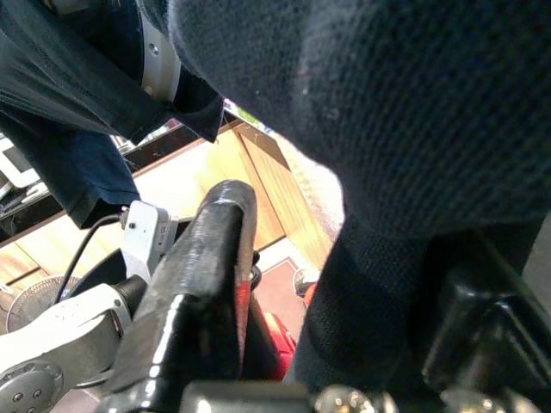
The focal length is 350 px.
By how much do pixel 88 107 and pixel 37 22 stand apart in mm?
76

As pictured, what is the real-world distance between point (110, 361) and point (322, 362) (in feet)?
0.812

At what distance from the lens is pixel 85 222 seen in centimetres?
57.3

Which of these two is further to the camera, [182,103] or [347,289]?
[182,103]

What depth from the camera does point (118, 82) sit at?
0.330m

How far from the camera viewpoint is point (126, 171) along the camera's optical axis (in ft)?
2.014

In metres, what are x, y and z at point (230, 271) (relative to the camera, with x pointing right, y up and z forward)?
(-0.008, -0.012, 0.061)

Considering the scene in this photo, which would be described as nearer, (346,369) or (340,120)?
(340,120)

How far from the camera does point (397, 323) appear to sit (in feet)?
0.230

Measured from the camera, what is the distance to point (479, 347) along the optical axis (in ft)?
0.198

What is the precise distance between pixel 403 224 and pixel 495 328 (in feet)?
0.075

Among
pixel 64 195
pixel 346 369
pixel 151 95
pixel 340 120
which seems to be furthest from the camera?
pixel 64 195

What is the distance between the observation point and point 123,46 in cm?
34.4

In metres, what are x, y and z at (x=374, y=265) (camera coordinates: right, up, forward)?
(0.019, -0.012, 0.066)

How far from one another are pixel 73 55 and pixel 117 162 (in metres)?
0.314

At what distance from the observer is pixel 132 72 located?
0.365 m

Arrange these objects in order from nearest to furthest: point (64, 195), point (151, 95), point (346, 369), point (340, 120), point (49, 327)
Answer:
point (340, 120) < point (346, 369) < point (49, 327) < point (151, 95) < point (64, 195)

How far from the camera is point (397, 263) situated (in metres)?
0.064

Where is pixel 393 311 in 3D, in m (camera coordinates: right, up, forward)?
(0.023, -0.021, 0.069)

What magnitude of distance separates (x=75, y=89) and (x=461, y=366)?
37.0 centimetres

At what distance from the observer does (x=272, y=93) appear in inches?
2.41

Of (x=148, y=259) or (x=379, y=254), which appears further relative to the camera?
(x=148, y=259)
